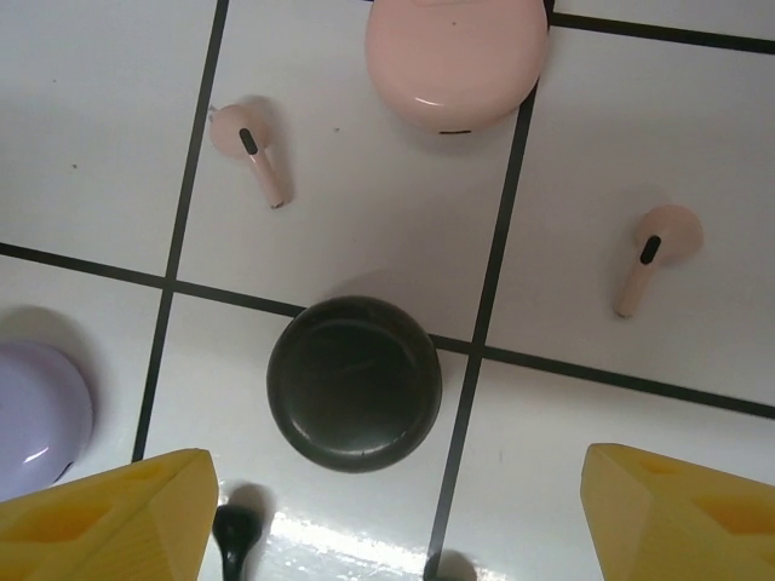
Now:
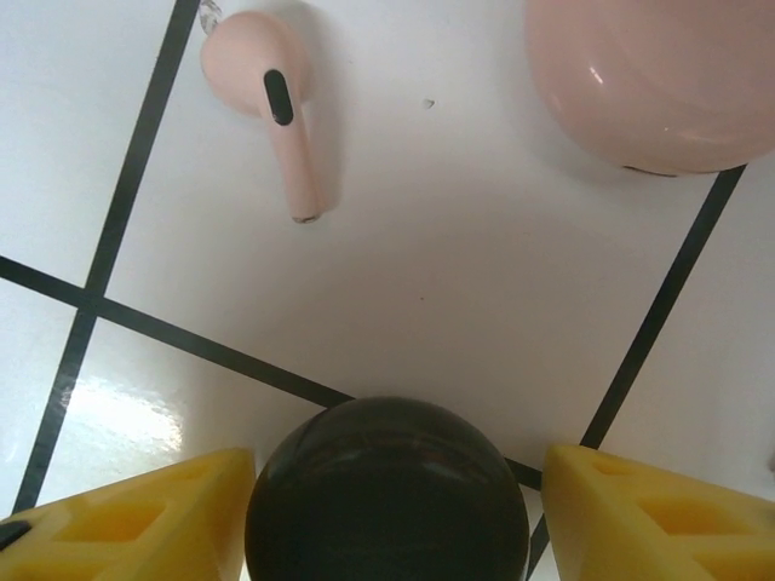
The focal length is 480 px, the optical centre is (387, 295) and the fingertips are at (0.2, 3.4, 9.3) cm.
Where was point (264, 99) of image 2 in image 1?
[242, 146]
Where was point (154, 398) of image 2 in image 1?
[211, 332]
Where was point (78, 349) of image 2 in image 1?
[165, 313]
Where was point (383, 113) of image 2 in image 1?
[311, 141]
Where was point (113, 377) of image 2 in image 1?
[186, 326]
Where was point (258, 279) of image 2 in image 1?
[257, 247]
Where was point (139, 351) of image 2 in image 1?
[200, 308]
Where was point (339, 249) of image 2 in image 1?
[300, 221]
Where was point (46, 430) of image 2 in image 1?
[152, 367]
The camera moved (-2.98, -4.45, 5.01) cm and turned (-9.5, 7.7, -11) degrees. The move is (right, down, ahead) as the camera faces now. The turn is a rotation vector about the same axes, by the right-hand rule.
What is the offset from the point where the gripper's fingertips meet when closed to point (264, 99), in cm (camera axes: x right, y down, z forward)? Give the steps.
Match in image 1: (242, 146)
Lens distortion: small
Corrected for the turn = (242, 146) rotated by (9.5, -7.7, 11) degrees = (198, 7)
Parallax in y = 7 - 99 = -92 px
Pixels from centre = 7 - 295 = -288 px
Depth = (focal length * move down - pixels from centre * move ahead) / parallax = (480 * (-4.45) - (-288) * 5.01) / (-92) = (-2136 - (-1442.88)) / (-92) = -693.12 / (-92) = 7.5 cm
Right of the camera = (x - centre x) * depth / focal length = (264 - 387) * 7.5 / 480 = -1.9 cm
Down from the camera = (y - centre y) * depth / focal length = (99 - 295) * 7.5 / 480 = -3.1 cm
From the fingertips = (right, down, depth) - fingertips = (-1.9, -3.1, 7.5) - (0.2, 3.4, 9.3) = (-2.1, -6.5, -1.8) cm
If I closed now, would that point be between the fingertips? no
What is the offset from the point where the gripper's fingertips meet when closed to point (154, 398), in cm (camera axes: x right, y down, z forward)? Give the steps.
Match in image 1: (211, 332)
Lens distortion: small
Corrected for the turn = (211, 332) rotated by (9.5, -7.7, 11) degrees = (136, 209)
Parallax in y = 209 - 398 = -189 px
Pixels from centre = 209 - 295 = -86 px
Depth = (focal length * move down - pixels from centre * move ahead) / parallax = (480 * (-4.45) - (-86) * 5.01) / (-189) = (-2136 - (-430.86)) / (-189) = -1705.14 / (-189) = 9.0 cm
Right of the camera = (x - centre x) * depth / focal length = (154 - 387) * 9.0 / 480 = -4.4 cm
Down from the camera = (y - centre y) * depth / focal length = (398 - 295) * 9.0 / 480 = 1.9 cm
From the fingertips = (right, down, depth) - fingertips = (-4.4, 1.9, 9.0) - (0.2, 3.4, 9.3) = (-4.6, -1.5, -0.3) cm
If I closed now, would that point be between the fingertips? maybe
